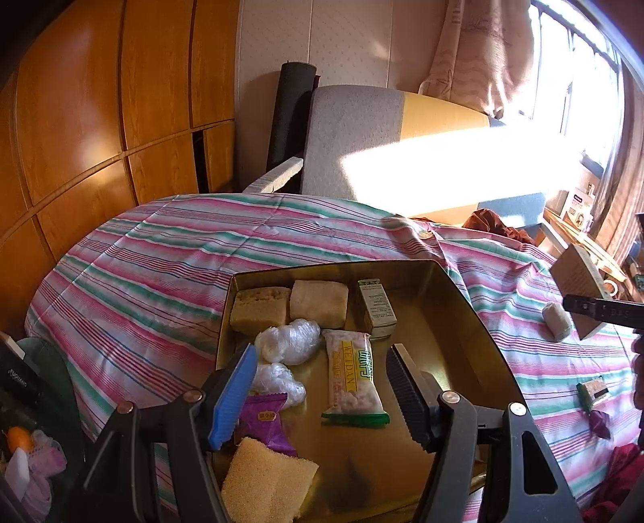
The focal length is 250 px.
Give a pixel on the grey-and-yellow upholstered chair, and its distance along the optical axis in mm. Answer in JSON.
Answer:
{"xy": [362, 132], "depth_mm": 847}

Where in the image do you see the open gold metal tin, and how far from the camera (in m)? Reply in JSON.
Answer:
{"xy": [451, 306], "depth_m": 0.290}

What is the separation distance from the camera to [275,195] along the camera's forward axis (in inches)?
21.03

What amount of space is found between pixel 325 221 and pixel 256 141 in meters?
1.022

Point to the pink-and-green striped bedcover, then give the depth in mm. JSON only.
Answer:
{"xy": [161, 257], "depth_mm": 394}

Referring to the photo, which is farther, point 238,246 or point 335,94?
point 335,94

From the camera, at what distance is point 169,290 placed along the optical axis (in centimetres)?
33.1

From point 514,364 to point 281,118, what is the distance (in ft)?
3.867

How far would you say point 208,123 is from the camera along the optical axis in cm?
92.2

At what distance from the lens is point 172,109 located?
66.8 centimetres

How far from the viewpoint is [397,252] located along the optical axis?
428 millimetres

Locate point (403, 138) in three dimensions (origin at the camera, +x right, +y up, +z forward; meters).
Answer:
(0.327, 0.565, 0.820)

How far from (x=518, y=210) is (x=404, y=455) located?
110.5cm

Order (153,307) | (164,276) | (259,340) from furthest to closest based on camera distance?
(164,276)
(153,307)
(259,340)

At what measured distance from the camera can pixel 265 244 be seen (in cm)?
42.8

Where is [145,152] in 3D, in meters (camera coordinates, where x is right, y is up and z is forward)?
(-0.636, 0.470, 0.641)

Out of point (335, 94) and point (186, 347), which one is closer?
point (186, 347)

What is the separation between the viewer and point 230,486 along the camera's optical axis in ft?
0.324

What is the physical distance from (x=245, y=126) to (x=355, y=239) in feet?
3.779

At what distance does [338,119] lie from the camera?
0.845 metres
